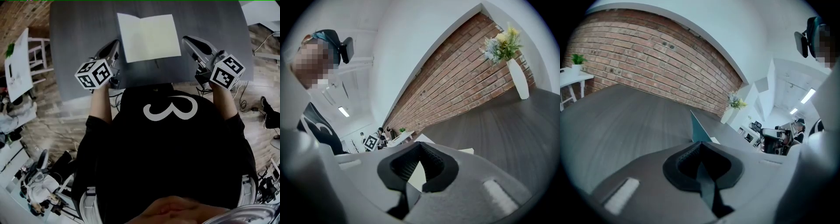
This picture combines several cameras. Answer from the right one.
The distance from the camera to the spot at (x=676, y=143) is 21.5 cm.
The range from the camera to the spot at (x=655, y=132) is 20.7 cm.
Along the camera's viewing axis, the spot at (x=687, y=94) is 64.9 cm out.
